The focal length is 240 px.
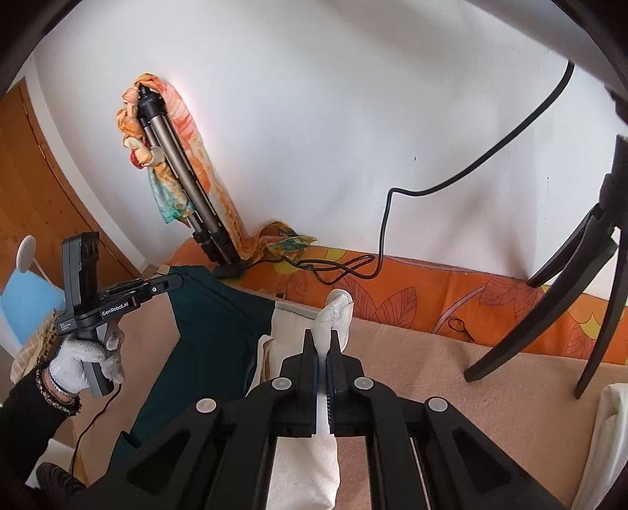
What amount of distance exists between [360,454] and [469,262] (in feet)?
0.69

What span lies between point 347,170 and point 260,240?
187 mm

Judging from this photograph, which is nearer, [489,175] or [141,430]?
[489,175]

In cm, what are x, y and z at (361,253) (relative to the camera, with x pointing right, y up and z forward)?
(5.5, 2.0, 29.0)

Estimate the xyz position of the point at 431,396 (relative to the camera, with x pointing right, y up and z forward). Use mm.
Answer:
(92, -101, 157)

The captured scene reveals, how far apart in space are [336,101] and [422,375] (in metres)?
0.23

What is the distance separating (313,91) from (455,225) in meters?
0.17

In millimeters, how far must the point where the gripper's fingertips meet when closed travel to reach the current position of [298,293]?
156

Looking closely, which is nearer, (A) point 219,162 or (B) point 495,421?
(B) point 495,421

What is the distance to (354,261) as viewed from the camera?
285 mm

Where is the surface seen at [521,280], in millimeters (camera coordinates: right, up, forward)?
(214, -12, 184)

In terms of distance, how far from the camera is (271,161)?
248 mm

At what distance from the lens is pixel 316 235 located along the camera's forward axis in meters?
0.31

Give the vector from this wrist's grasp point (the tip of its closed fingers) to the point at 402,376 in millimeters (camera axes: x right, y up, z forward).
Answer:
(70, -52, 48)

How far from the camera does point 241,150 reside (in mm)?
251

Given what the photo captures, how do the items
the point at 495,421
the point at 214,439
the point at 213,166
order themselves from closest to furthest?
the point at 214,439, the point at 495,421, the point at 213,166

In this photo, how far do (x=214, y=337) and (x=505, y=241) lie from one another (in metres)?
0.33

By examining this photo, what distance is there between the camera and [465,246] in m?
0.21

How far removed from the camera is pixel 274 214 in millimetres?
323

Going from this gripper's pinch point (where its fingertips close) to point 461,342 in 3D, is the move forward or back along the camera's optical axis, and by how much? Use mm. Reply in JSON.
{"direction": "forward", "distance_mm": 46}

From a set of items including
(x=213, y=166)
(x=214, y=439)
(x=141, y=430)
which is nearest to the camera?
(x=214, y=439)

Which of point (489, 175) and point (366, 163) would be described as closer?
point (489, 175)

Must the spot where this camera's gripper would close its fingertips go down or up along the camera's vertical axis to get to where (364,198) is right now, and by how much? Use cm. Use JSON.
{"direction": "up", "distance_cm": 10.7}

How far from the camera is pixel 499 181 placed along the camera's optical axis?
139 millimetres

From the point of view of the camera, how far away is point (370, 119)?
0.522 ft

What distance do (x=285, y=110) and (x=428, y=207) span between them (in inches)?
6.24

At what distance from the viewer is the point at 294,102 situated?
173 millimetres
